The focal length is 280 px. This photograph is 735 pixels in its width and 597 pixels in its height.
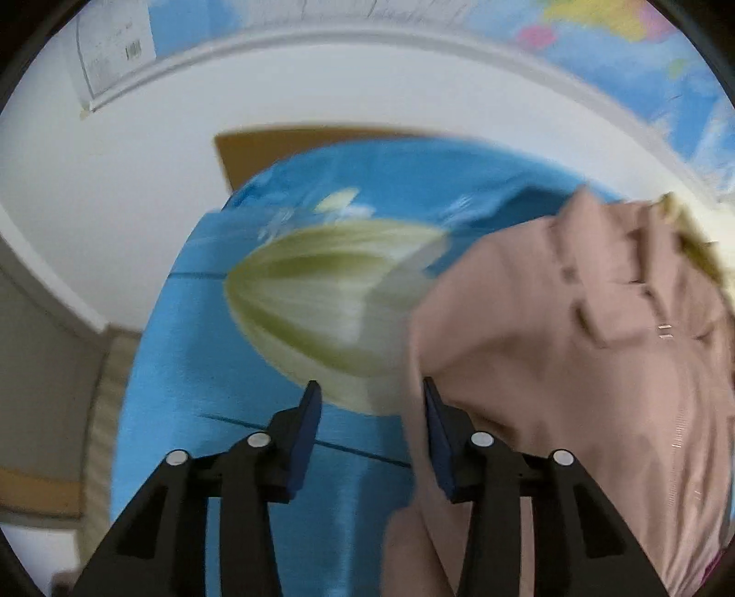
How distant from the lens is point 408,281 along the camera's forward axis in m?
0.219

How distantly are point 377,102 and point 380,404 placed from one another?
254 mm

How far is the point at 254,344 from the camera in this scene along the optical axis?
0.185 m

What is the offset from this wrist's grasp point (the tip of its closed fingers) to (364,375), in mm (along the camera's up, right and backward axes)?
(-4, -2, -51)

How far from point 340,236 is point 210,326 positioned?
0.129 metres

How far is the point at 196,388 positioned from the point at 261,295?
8.5 cm

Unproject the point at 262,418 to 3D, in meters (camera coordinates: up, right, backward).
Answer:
(-0.064, -0.066, -0.161)

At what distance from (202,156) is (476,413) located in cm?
38.6

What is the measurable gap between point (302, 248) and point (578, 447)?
0.811ft

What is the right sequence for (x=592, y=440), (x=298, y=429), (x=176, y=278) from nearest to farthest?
(x=298, y=429)
(x=592, y=440)
(x=176, y=278)

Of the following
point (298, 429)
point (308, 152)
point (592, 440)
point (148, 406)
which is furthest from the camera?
point (308, 152)

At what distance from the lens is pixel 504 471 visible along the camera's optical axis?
5.7 cm

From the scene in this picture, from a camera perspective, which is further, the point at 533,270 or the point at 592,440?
the point at 533,270

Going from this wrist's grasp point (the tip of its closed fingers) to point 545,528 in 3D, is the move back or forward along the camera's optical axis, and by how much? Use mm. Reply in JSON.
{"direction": "back", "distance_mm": 85}

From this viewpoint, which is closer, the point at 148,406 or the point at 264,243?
the point at 148,406

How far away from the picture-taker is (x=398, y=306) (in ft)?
0.683

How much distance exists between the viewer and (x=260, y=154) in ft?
0.847

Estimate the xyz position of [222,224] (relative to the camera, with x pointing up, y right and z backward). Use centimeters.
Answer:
(9.1, -14.4, -24.4)

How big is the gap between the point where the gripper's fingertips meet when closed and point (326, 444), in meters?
0.056

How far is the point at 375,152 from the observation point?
25.4cm

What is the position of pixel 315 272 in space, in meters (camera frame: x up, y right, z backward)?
(0.034, -0.041, -0.218)

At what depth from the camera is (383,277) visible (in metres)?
0.219

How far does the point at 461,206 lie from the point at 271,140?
215mm

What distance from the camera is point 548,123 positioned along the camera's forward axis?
189 mm

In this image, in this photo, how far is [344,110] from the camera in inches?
8.53

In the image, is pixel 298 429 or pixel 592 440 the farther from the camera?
pixel 592 440

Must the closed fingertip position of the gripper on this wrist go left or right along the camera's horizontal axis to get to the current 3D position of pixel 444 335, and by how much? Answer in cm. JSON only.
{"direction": "right", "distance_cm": 4.2}
